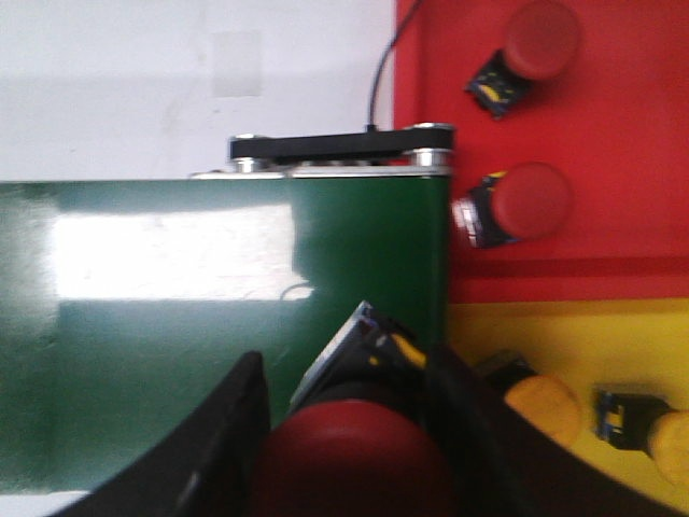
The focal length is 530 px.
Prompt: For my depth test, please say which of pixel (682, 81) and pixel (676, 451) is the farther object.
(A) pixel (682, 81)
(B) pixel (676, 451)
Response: A

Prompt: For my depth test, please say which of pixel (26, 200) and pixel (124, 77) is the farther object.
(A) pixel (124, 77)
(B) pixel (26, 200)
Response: A

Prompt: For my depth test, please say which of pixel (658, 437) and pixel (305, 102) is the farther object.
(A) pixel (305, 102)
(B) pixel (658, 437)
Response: A

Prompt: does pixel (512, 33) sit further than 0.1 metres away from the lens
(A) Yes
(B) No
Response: A

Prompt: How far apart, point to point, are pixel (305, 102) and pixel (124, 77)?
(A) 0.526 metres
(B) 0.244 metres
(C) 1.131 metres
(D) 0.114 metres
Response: D

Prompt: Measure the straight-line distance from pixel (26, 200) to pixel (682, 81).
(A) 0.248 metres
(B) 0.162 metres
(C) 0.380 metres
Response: C

